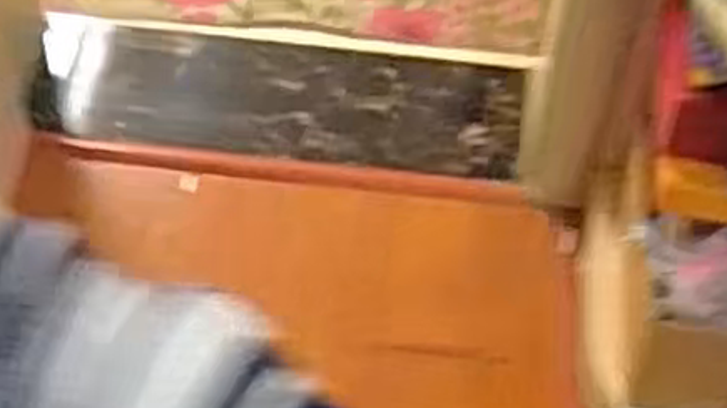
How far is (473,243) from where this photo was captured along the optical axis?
73.21 inches

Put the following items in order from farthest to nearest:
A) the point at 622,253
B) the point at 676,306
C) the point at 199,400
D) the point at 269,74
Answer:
the point at 269,74, the point at 622,253, the point at 676,306, the point at 199,400

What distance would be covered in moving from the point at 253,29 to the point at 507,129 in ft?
1.549

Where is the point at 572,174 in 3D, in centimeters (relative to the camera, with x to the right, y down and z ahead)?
(32.3, -4.4, 186.9)

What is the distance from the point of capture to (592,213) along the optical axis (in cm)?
180.2

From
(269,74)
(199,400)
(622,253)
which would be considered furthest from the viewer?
(269,74)

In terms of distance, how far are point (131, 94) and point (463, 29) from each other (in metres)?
0.589

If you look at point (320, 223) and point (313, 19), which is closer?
point (320, 223)

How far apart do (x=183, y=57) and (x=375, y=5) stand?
35.2 centimetres

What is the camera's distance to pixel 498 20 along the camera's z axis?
2121 mm

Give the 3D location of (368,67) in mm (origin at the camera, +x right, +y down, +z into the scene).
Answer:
(7, -227, 2020)

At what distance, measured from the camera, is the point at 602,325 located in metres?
1.784

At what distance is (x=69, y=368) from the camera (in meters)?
0.367

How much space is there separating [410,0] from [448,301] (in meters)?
0.580

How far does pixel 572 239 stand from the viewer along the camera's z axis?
182.1 centimetres

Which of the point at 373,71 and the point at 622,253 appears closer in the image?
the point at 622,253

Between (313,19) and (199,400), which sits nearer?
(199,400)

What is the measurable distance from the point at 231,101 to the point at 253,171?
133 millimetres

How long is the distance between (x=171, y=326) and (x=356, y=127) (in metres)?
1.570

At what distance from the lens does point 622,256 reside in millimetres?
1757

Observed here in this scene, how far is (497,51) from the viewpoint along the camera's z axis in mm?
2069

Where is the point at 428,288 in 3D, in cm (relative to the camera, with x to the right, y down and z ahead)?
(10.2, 13.3, 187.6)

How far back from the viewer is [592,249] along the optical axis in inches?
70.35
